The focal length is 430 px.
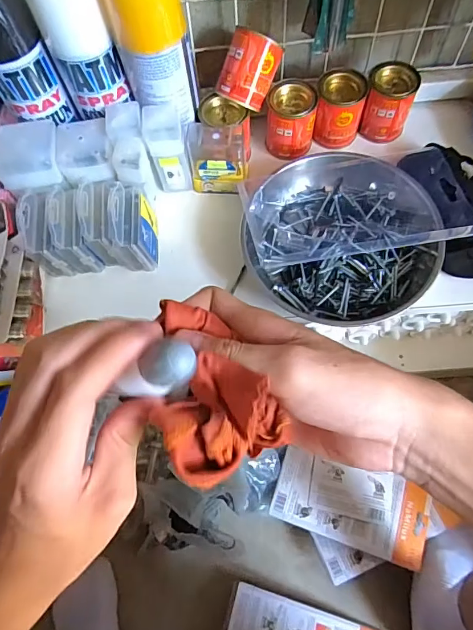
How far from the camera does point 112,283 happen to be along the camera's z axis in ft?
1.596

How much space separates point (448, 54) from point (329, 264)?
1.030ft

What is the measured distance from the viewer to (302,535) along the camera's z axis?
66.2cm

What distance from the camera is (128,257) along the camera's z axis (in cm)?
44.7

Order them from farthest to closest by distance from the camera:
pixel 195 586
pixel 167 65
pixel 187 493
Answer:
pixel 195 586, pixel 187 493, pixel 167 65

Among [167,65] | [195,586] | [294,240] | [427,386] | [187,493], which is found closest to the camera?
[427,386]

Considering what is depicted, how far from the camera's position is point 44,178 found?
0.434 meters

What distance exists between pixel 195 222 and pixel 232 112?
0.127 metres

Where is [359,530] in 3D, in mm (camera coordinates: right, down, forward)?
(173, 301, 602)

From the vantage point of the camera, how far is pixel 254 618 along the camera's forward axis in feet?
1.948

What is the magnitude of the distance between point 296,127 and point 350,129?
0.069m

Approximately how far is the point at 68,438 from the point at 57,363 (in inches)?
1.28

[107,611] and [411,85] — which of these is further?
[107,611]

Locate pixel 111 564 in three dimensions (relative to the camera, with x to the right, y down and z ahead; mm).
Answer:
(-193, 386, 664)

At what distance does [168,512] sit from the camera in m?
0.558

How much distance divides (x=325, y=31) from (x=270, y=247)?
0.211m

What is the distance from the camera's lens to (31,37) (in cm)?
39.5

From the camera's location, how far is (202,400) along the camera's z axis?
0.685ft

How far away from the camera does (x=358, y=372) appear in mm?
199

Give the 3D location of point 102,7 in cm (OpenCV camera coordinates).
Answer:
(-11.4, -26.1, 36.6)

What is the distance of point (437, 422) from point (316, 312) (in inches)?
9.01

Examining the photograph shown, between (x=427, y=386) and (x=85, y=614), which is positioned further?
(x=85, y=614)
